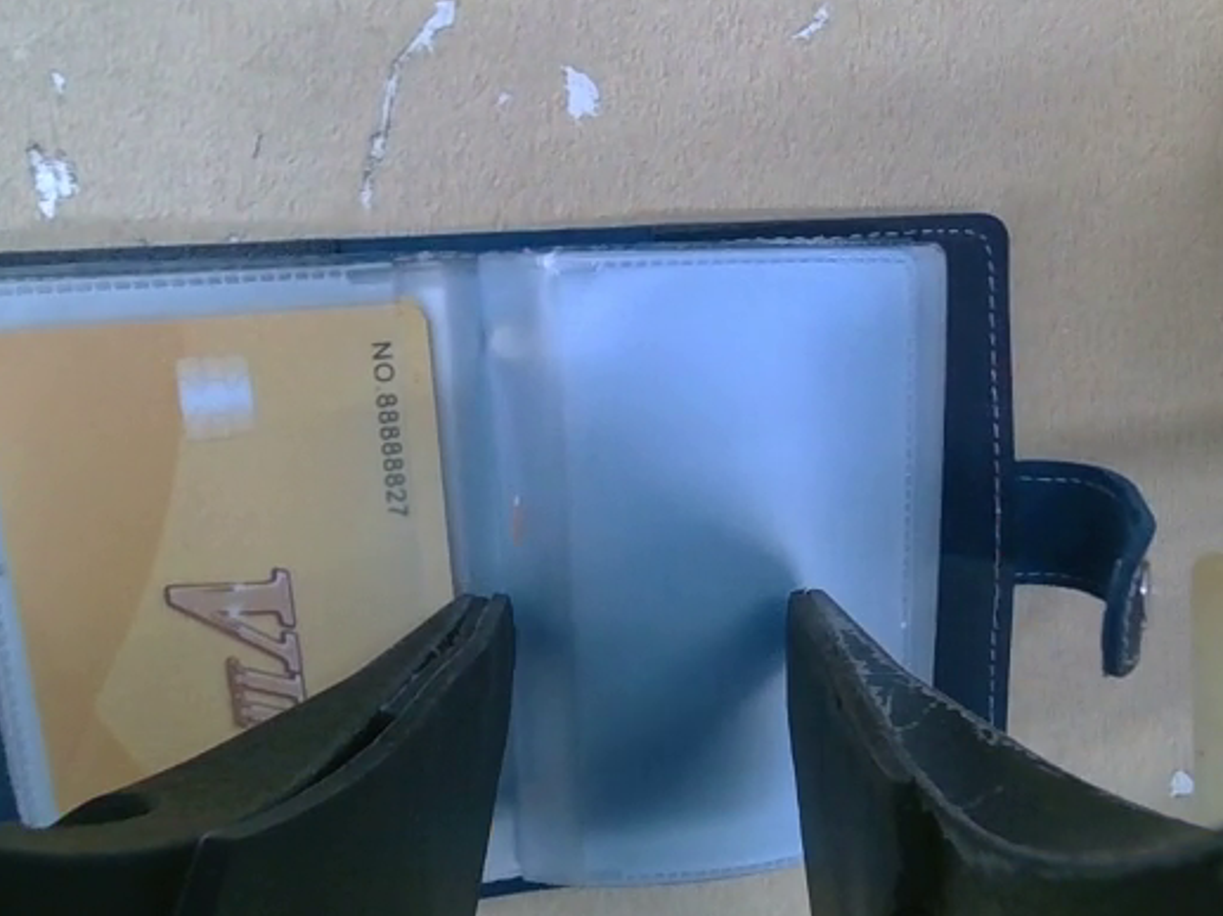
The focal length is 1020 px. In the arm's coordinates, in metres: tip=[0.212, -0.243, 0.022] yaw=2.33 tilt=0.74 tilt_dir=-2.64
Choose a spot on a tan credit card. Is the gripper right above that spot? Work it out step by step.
Tan credit card: pixel (214, 446)
Spot straight below the gripper: (643, 612)
Gap right in the image ~ -0.057 m
Gap up in the image ~ 0.027 m
Image right, in the arm's axes = (cos(yaw), sin(yaw)) = (cos(2.33), sin(2.33)) = (-0.688, 0.725)
Image up, in the arm's axes = (-sin(yaw), cos(yaw)) = (-0.725, -0.688)
Move = gap right * image right + gap up * image up = -0.057 * (-0.688, 0.725) + 0.027 * (-0.725, -0.688) = (0.020, -0.060) m
New position = tip + move = (0.212, -0.243) + (0.020, -0.060) = (0.232, -0.303) m
Distance to move = sqrt(0.020**2 + (-0.060)**2) = 0.063 m
Lined up (within 0.02 m)? 0.063 >= 0.02, so no
